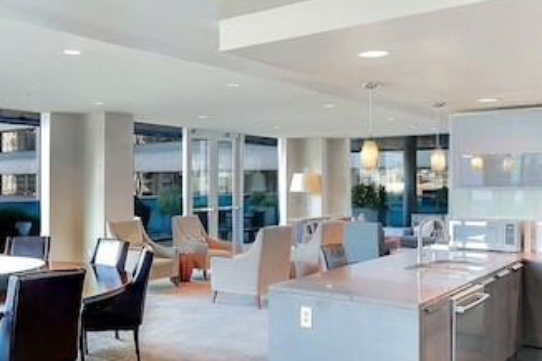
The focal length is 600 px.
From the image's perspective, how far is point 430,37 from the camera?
9.92 feet

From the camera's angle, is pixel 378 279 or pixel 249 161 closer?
pixel 378 279

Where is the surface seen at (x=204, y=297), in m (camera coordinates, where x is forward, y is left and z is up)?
(7.46, 0.83, -1.45)

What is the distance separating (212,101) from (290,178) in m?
6.60

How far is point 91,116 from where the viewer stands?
862cm

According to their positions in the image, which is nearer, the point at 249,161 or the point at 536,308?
the point at 536,308

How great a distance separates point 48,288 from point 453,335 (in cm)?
233

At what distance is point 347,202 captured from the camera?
47.1 feet

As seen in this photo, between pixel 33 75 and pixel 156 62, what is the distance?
1.36 metres

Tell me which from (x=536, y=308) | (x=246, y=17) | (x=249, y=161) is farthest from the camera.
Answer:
(x=249, y=161)

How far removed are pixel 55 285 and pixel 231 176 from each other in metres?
8.70

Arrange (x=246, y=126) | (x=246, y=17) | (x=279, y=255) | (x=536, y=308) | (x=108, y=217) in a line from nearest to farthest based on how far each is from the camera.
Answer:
(x=246, y=17) → (x=536, y=308) → (x=279, y=255) → (x=108, y=217) → (x=246, y=126)

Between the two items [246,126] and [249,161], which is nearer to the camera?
[246,126]

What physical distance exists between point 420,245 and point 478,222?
1.22 m

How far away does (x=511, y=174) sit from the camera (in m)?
5.54

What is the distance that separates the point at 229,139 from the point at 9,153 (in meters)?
4.30

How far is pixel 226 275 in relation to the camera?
6932 mm

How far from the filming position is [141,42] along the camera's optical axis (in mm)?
3619

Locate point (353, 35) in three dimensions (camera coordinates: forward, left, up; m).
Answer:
(2.95, -0.40, 0.70)

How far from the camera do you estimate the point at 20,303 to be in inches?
132

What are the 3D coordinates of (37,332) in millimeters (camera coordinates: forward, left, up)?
(3457, 1377, -892)

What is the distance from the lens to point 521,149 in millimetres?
5511

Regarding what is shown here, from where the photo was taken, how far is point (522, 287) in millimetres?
4977
